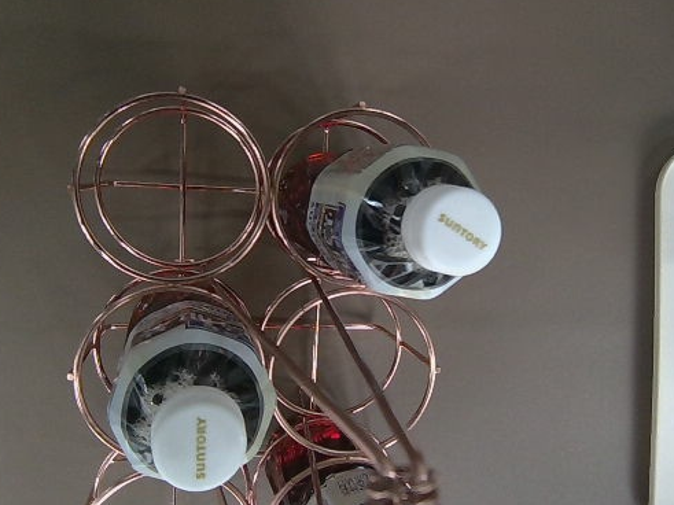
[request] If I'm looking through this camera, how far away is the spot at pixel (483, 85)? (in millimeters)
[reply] 439
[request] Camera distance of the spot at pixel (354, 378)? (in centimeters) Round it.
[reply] 44
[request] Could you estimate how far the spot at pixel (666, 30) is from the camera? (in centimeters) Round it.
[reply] 45
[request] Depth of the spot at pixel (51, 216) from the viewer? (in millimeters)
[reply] 411
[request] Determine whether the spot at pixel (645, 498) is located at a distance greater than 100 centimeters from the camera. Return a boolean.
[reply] false
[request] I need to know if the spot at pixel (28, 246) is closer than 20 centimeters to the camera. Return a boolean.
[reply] false
